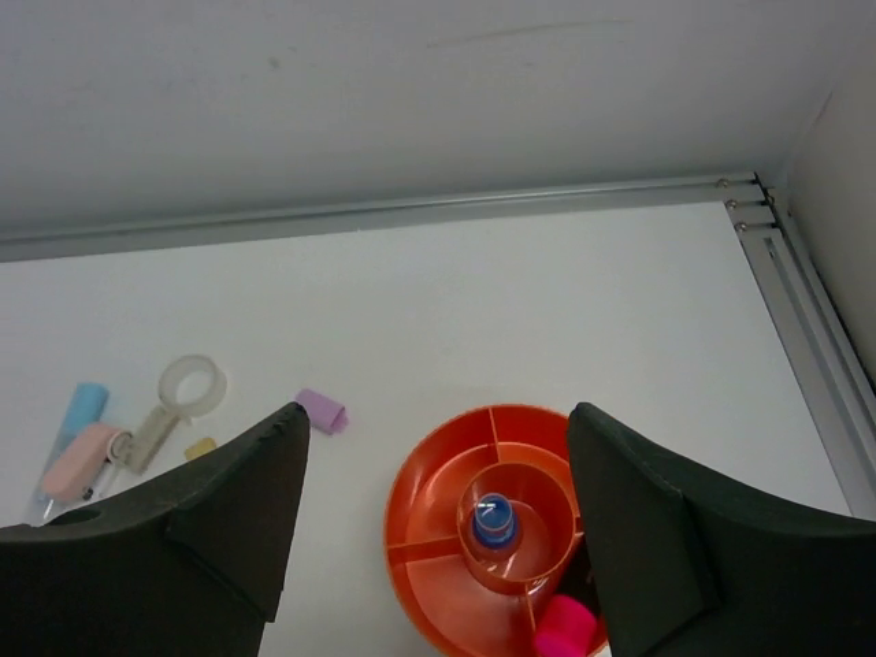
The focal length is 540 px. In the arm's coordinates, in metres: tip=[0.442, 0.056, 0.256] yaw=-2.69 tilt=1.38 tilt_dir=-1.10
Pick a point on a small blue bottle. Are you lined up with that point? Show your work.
Small blue bottle: at (496, 519)
Where the gripper would land if lowered vertically: (461, 526)
Gap right in the image ≈ 0.017 m
Gap up in the image ≈ -0.004 m
Image right, in the arm's axes = (cos(yaw), sin(yaw)) = (cos(-2.69), sin(-2.69)) = (-0.900, -0.436)
Image up, in the arm's axes = (-sin(yaw), cos(yaw)) = (0.436, -0.900)
Move = gap right * image right + gap up * image up = 0.017 * (-0.900, -0.436) + (-0.004) * (0.436, -0.900) = (-0.017, -0.004) m
New position = tip + move = (0.442, 0.056) + (-0.017, -0.004) = (0.425, 0.052) m
Length of the move = sqrt((-0.017)^2 + (-0.004)^2) = 0.017 m
Lined up (within 0.02 m)? 0.017 < 0.02, so yes
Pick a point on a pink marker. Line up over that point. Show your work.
Pink marker: at (564, 633)
Where the gripper would land if lowered vertically: (461, 526)
Gap right in the image ≈ 0.050 m
Gap up in the image ≈ -0.049 m
Image right, in the arm's axes = (cos(yaw), sin(yaw)) = (cos(-2.69), sin(-2.69)) = (-0.900, -0.436)
Image up, in the arm's axes = (-sin(yaw), cos(yaw)) = (0.436, -0.900)
Move = gap right * image right + gap up * image up = 0.050 * (-0.900, -0.436) + (-0.049) * (0.436, -0.900) = (-0.066, 0.022) m
New position = tip + move = (0.442, 0.056) + (-0.066, 0.022) = (0.376, 0.078) m
Length of the move = sqrt((-0.066)^2 + 0.022^2) = 0.070 m
Lined up already (within 0.02 m)? 0.070 >= 0.02, so no
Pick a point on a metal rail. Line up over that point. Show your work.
Metal rail: at (411, 212)
Where the gripper would land if lowered vertically: (461, 526)
Gap right in the image ≈ -0.051 m
Gap up in the image ≈ 0.339 m
Image right, in the arm's axes = (cos(yaw), sin(yaw)) = (cos(-2.69), sin(-2.69)) = (-0.900, -0.436)
Image up, in the arm's axes = (-sin(yaw), cos(yaw)) = (0.436, -0.900)
Move = gap right * image right + gap up * image up = -0.051 * (-0.900, -0.436) + 0.339 * (0.436, -0.900) = (0.194, -0.283) m
New position = tip + move = (0.442, 0.056) + (0.194, -0.283) = (0.636, -0.227) m
Length of the move = sqrt(0.194^2 + (-0.283)^2) = 0.343 m
Lined up already (within 0.02 m)? 0.343 >= 0.02, so no
